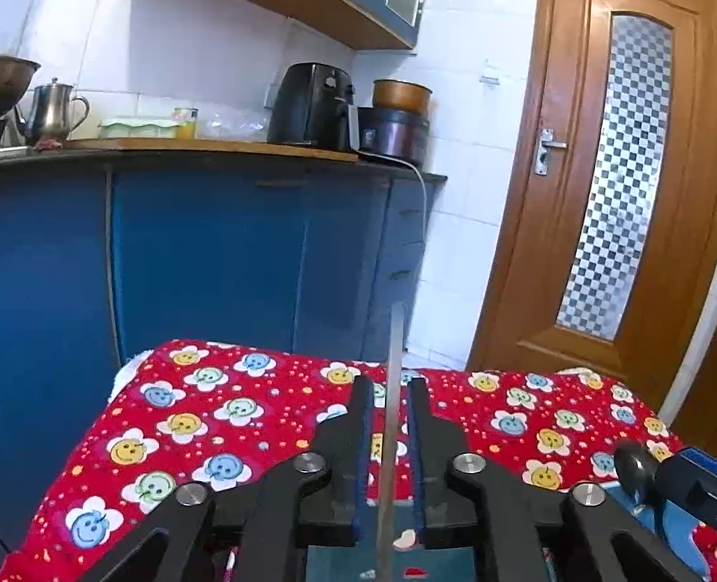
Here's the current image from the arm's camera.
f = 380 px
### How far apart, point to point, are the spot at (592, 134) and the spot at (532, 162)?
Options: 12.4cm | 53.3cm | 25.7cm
25.7cm

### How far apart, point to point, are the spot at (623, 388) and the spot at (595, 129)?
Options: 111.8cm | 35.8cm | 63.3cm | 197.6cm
111.8cm

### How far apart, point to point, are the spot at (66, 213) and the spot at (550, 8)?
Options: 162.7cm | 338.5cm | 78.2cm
162.7cm

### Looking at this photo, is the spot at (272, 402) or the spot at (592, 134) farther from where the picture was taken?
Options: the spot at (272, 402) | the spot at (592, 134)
the spot at (592, 134)

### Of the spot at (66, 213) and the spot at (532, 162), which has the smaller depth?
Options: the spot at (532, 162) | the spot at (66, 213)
the spot at (66, 213)

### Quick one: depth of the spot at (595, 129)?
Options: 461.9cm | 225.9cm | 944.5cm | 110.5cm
110.5cm

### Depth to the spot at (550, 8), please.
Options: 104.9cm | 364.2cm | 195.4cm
104.9cm

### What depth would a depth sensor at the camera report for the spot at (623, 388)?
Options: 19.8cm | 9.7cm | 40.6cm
40.6cm

